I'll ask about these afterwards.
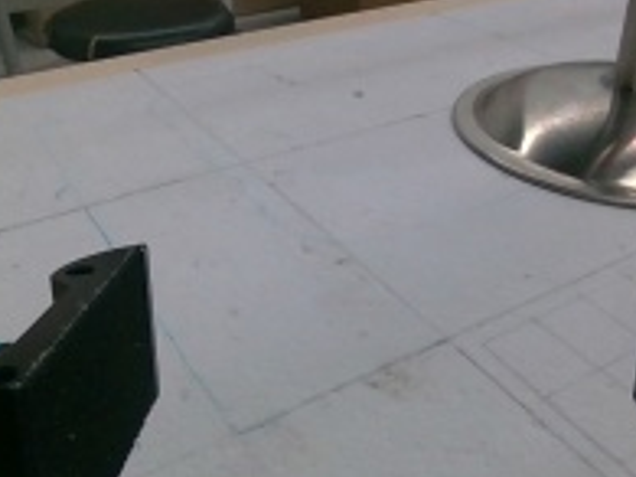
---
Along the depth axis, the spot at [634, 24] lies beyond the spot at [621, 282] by 6.8 cm.
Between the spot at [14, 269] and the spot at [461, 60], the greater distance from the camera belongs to the spot at [461, 60].
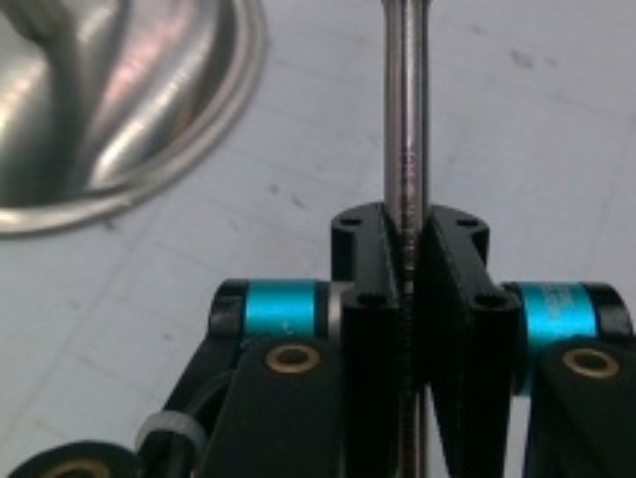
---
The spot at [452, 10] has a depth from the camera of 22.9 cm.
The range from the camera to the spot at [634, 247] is 17.8 cm.
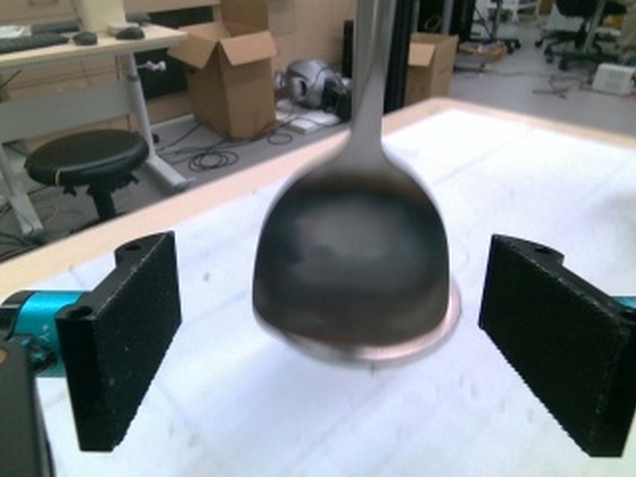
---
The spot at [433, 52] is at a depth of 255.4 cm.
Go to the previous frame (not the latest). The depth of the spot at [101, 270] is 19.6 cm.
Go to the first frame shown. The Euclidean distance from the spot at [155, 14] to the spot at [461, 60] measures 93.6 cm.
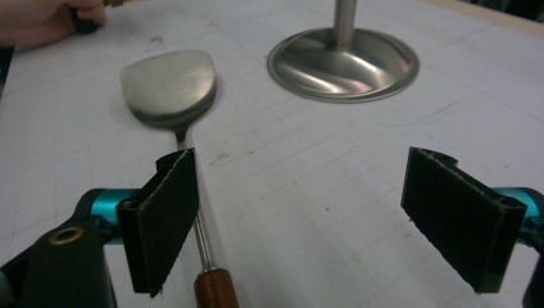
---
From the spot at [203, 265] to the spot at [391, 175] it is 12.6 cm.
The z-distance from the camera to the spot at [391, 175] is 17.9 cm.
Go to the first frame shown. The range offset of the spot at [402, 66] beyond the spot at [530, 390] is 20.3 cm.
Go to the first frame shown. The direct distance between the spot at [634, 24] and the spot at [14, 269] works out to 25.2 cm.
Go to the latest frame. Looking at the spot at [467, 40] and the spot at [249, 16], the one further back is the spot at [249, 16].
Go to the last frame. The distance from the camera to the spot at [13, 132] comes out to 24.4 cm.
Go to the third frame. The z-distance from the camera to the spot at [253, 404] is 25.2 cm.
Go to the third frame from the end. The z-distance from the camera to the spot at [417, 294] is 10.2 cm.
